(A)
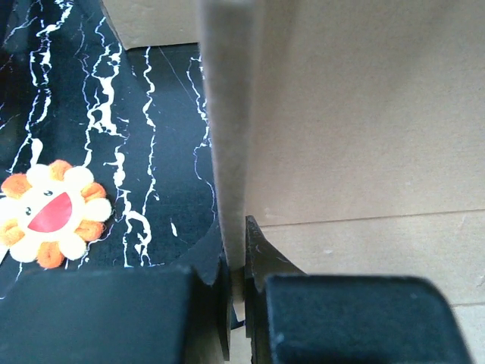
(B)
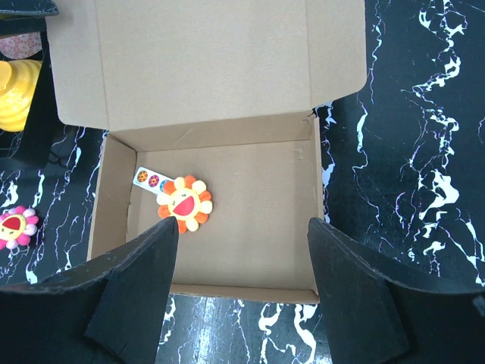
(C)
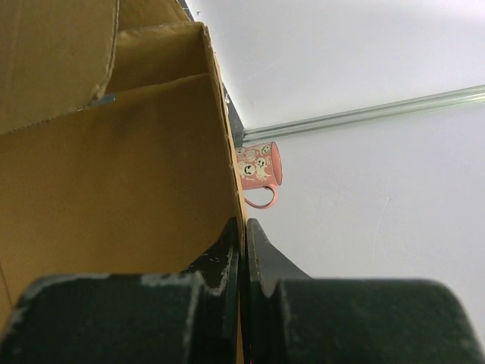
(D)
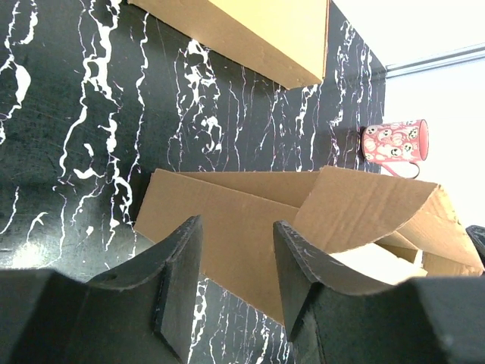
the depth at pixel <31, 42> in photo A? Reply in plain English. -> In camera coordinates, pixel <31, 42> in photo A has a depth of 28.1 cm.
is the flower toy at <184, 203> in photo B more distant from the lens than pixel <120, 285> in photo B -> Yep.
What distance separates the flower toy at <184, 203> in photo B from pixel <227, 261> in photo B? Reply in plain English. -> The vector from the flower toy at <184, 203> in photo B to pixel <227, 261> in photo B has a length of 8.7 cm.
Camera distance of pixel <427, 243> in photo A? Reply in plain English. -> The camera is separated from pixel <427, 243> in photo A by 19.6 cm.
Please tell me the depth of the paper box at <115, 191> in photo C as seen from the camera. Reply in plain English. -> The paper box at <115, 191> in photo C is at a depth of 17.1 cm.
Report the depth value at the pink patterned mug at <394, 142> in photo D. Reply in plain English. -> The pink patterned mug at <394, 142> in photo D has a depth from the camera of 61.5 cm.
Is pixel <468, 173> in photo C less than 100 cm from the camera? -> Yep.
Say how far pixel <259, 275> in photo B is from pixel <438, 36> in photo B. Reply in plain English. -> Taking depth into account, pixel <259, 275> in photo B and pixel <438, 36> in photo B are 36.2 cm apart.
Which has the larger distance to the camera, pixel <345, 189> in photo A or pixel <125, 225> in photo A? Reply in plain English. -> Between pixel <345, 189> in photo A and pixel <125, 225> in photo A, the object deeper in the scene is pixel <125, 225> in photo A.
